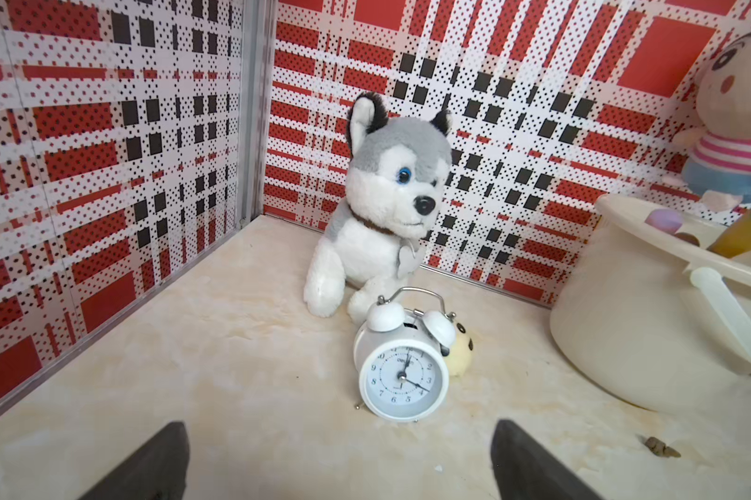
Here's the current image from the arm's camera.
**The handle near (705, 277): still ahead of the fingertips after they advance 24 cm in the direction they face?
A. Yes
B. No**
B

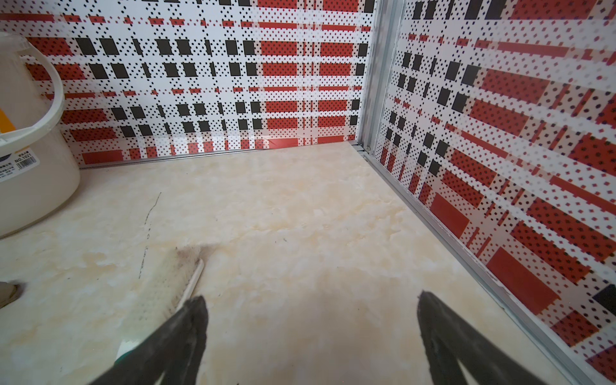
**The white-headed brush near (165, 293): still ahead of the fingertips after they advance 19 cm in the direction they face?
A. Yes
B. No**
B

